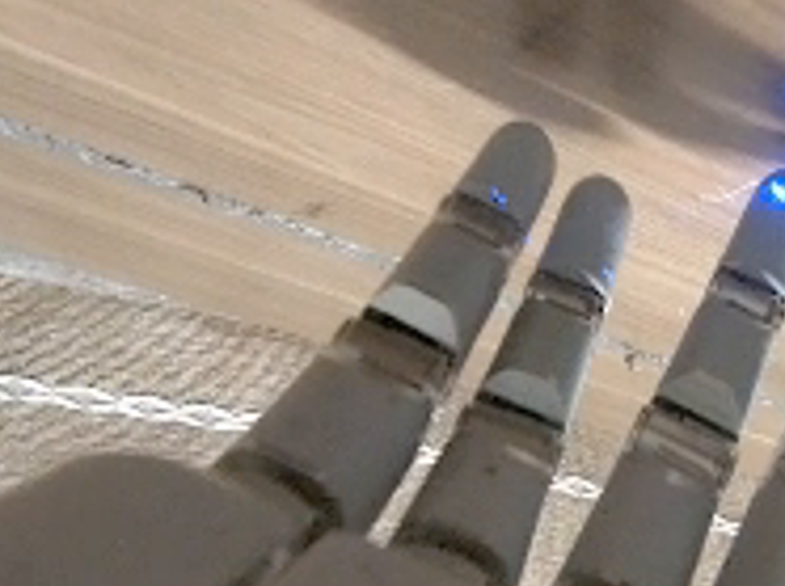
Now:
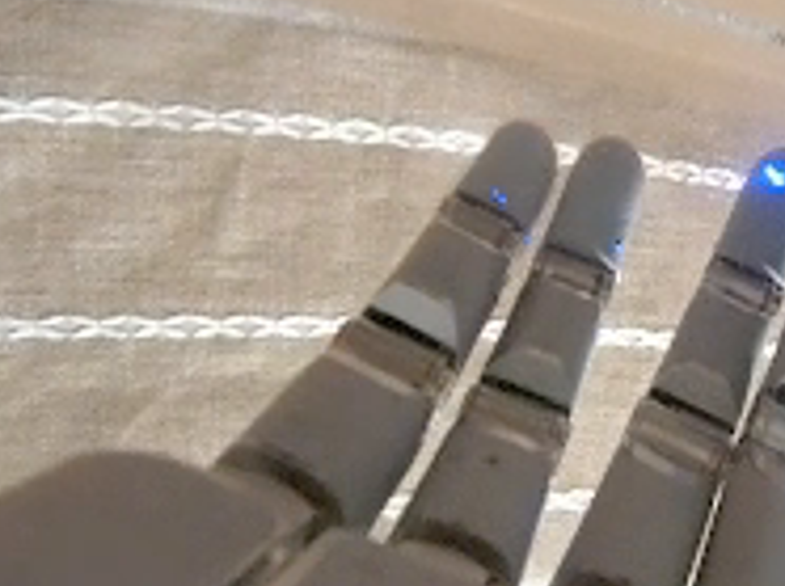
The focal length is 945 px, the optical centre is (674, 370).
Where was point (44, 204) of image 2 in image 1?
out of view
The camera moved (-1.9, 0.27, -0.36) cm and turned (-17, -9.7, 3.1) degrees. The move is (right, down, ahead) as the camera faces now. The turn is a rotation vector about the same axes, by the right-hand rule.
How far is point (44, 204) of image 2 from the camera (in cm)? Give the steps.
Match in image 1: out of view, so can't triangulate
Estimated depth ≈ 48.8 cm
